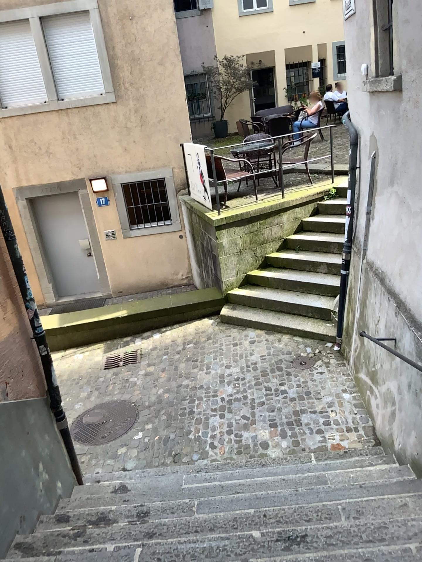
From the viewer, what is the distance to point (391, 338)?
3.71 m

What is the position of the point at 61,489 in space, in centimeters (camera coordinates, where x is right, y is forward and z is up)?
(-112, 354, -162)

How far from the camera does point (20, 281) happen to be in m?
3.39

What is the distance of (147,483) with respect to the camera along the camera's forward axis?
11.9 ft

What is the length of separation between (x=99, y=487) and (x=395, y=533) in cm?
228

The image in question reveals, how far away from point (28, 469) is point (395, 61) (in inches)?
148

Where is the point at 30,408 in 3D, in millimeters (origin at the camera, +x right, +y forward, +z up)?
(-1214, 3178, -905)

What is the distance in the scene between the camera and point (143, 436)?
4.62 m

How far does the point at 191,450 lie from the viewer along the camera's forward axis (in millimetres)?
4285

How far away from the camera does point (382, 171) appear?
13.1ft

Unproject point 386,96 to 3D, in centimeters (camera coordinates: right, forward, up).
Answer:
(138, 367, 140)

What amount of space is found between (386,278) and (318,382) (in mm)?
1576

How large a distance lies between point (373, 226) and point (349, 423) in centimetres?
182

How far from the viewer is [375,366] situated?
4.04 metres

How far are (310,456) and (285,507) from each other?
120 cm

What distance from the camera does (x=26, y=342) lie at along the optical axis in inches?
128

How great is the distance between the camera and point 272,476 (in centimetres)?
343
